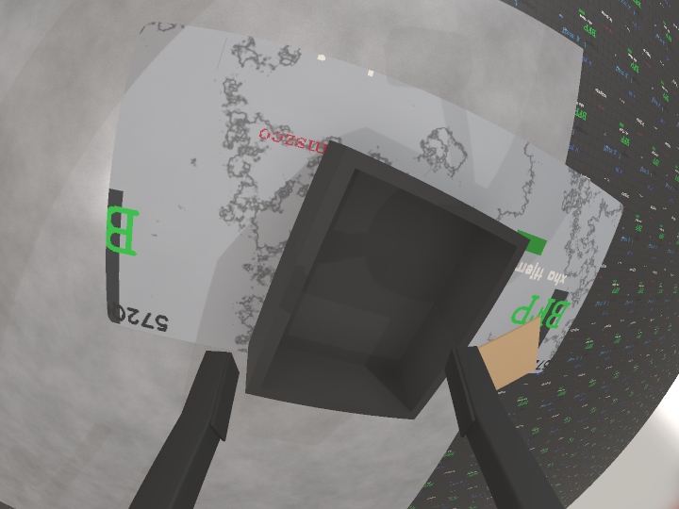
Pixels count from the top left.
The bin at (375, 290) sits 237 mm from the camera.
The spot at (389, 1) sits 164 mm from the camera.
The tile at (512, 353) sits 299 mm from the camera.
